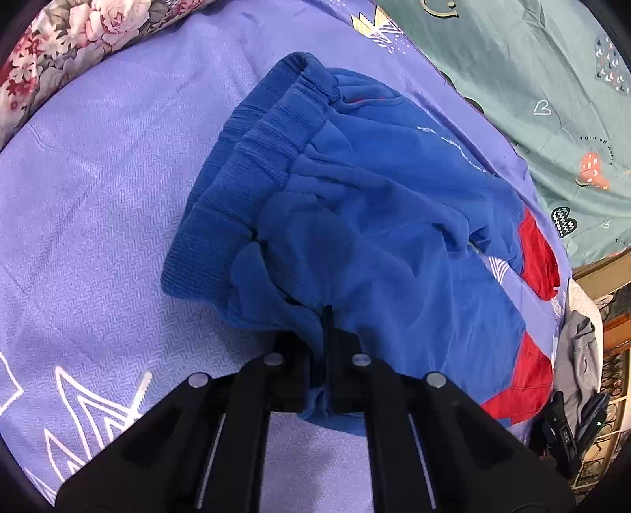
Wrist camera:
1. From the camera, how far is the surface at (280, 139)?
119 millimetres.
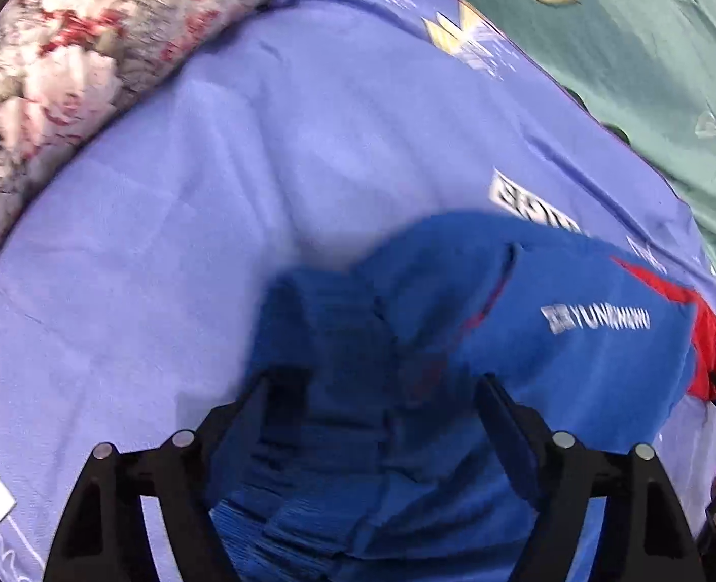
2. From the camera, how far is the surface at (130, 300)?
120 millimetres.
